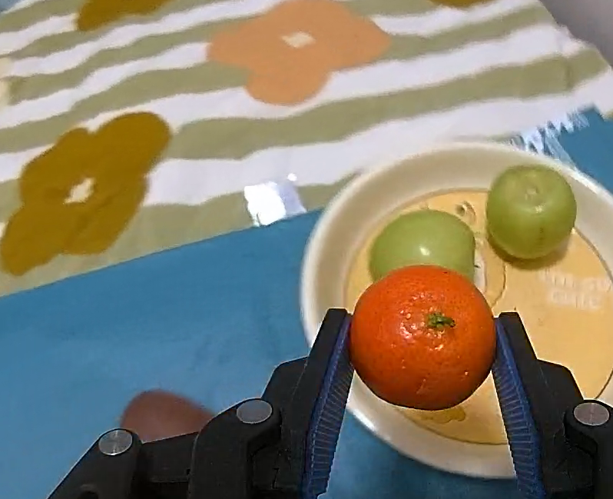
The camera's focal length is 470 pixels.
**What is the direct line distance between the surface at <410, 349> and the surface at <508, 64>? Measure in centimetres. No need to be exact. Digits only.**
67

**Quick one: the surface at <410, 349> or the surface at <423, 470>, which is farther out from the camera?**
surface at <423, 470>

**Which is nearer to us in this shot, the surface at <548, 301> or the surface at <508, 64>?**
surface at <548, 301>

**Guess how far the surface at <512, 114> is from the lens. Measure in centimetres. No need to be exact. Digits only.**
58

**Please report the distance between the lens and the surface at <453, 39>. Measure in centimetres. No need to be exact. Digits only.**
69

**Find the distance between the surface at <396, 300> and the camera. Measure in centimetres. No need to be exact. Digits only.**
10

